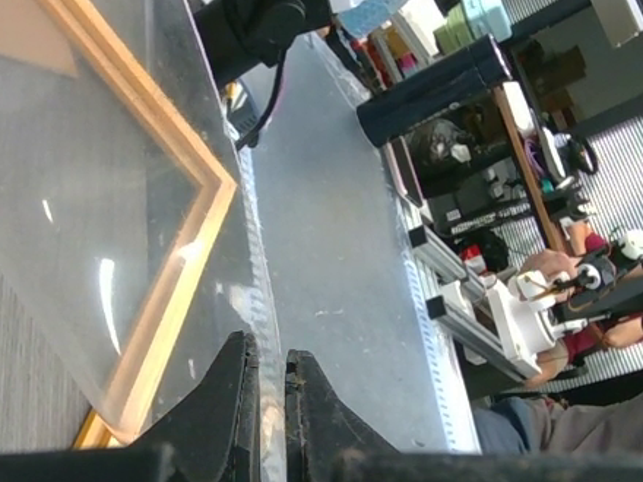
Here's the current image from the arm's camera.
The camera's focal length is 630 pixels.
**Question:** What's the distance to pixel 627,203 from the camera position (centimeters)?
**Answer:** I'd estimate 396.3 centimeters.

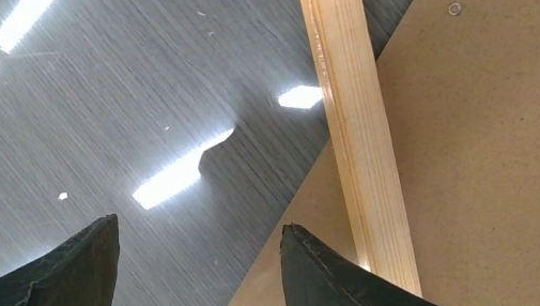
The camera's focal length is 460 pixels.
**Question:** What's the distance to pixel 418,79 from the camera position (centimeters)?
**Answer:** I'd estimate 19.1 centimeters.

